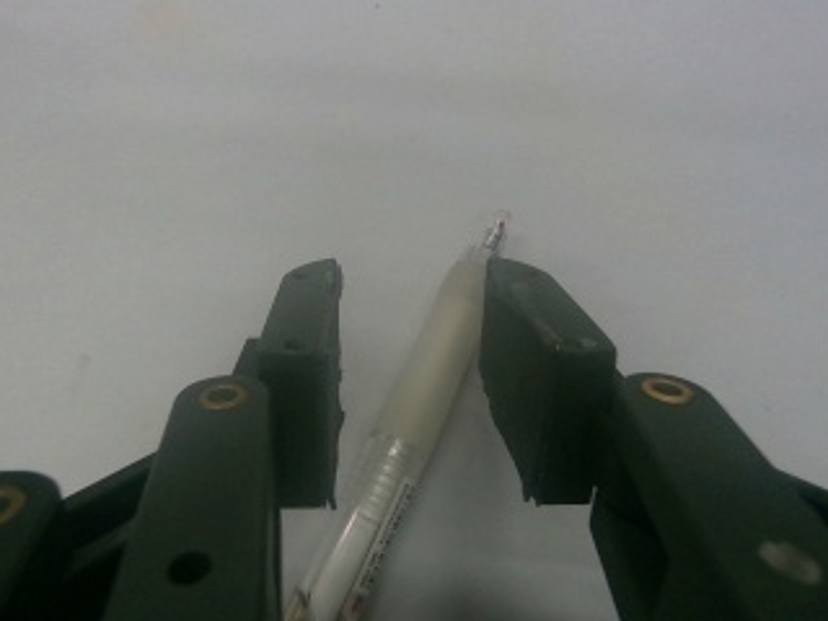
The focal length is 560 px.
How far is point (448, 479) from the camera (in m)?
0.111
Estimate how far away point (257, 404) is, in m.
0.069
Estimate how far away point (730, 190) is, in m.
0.135
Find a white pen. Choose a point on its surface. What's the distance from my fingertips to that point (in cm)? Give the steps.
Where the fingertips would meet: at (416, 343), depth: about 11.2 cm
White pen: at (337, 586), depth: about 10.3 cm
Ahead = object depth - fingertip depth = 10.3 - 11.2 = -0.9 cm
Right of the fingertips: about -1.5 cm
Down from the fingertips: about 4.4 cm
Straight-line distance = sqrt(ahead^2 + right^2 + down^2) = sqrt((-0.9)^2 + (-1.5)^2 + 4.4^2) = 4.7 cm
